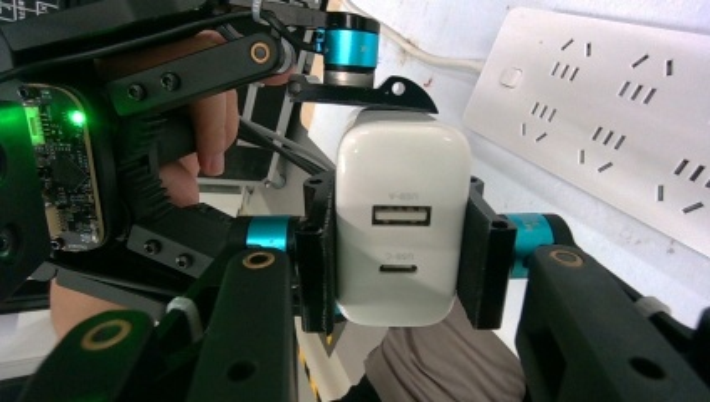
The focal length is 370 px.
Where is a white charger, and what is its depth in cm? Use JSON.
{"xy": [402, 176], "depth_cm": 8.9}
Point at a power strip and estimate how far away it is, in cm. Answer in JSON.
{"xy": [590, 99], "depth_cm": 20.4}
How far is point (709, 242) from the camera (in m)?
0.162
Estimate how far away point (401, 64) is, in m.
0.388
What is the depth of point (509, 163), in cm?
27.7
